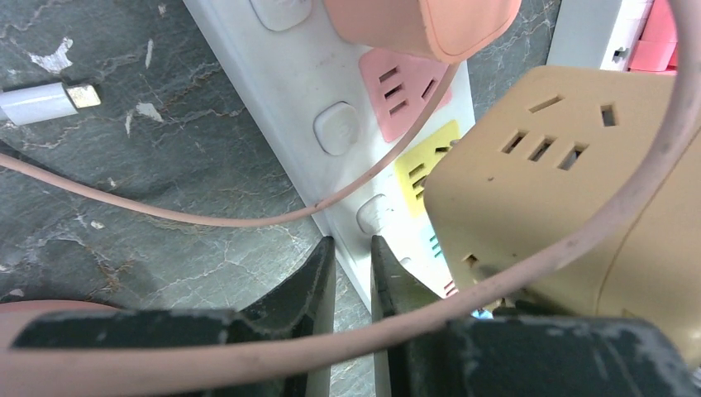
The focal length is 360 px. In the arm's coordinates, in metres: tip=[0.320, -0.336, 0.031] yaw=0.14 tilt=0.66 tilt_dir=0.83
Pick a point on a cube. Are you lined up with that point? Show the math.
Cube: pixel (563, 183)
Spot straight below the gripper: (351, 244)
Offset right in the image ≈ 0.003 m
Offset up in the image ≈ 0.056 m
Image right, in the arm's axes = (cos(yaw), sin(yaw)) = (cos(0.14), sin(0.14)) = (0.990, 0.140)
Image up, in the arm's axes = (-sin(yaw), cos(yaw)) = (-0.140, 0.990)
Move = offset right · image right + offset up · image up = 0.003 · (0.990, 0.140) + 0.056 · (-0.140, 0.990) = (-0.005, 0.056) m
Goal = tip + move = (0.320, -0.336) + (-0.005, 0.056) = (0.315, -0.280) m
Length of the move = √((-0.005)² + 0.056²) = 0.056 m
Lined up (within 0.02 m)? 0.056 ≥ 0.02, so no
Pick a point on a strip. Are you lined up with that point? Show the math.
Strip: pixel (288, 74)
Spot straight below the gripper: (351, 244)
Offset right in the image ≈ -0.024 m
Offset up in the image ≈ 0.070 m
Image right, in the arm's axes = (cos(yaw), sin(yaw)) = (cos(0.14), sin(0.14)) = (0.990, 0.140)
Image up, in the arm's axes = (-sin(yaw), cos(yaw)) = (-0.140, 0.990)
Move = offset right · image right + offset up · image up = -0.024 · (0.990, 0.140) + 0.070 · (-0.140, 0.990) = (-0.034, 0.066) m
Goal = tip + move = (0.320, -0.336) + (-0.034, 0.066) = (0.286, -0.270) m
Length of the move = √((-0.034)² + 0.066²) = 0.074 m
Lined up (within 0.02 m)? 0.074 ≥ 0.02, so no
